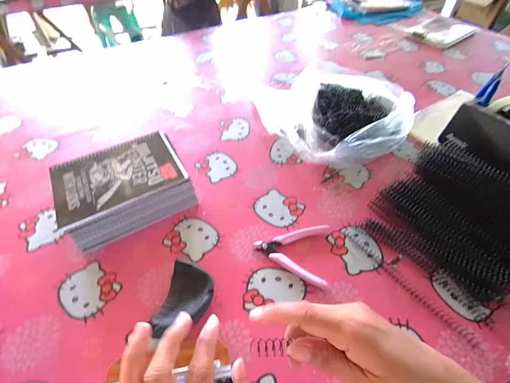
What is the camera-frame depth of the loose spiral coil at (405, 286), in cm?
39.3
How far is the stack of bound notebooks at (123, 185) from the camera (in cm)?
48.5
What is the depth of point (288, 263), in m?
0.419
